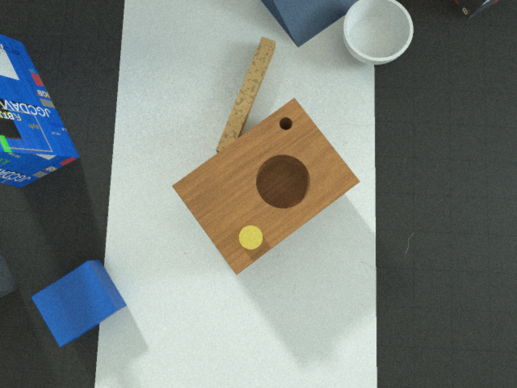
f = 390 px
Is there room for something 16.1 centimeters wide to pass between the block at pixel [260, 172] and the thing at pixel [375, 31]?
No.
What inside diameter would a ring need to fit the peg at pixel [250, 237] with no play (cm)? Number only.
1.6
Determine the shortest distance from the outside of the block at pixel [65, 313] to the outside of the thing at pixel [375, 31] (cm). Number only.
27.1
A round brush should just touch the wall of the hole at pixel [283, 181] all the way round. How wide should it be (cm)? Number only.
3.9
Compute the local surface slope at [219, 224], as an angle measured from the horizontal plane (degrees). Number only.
0
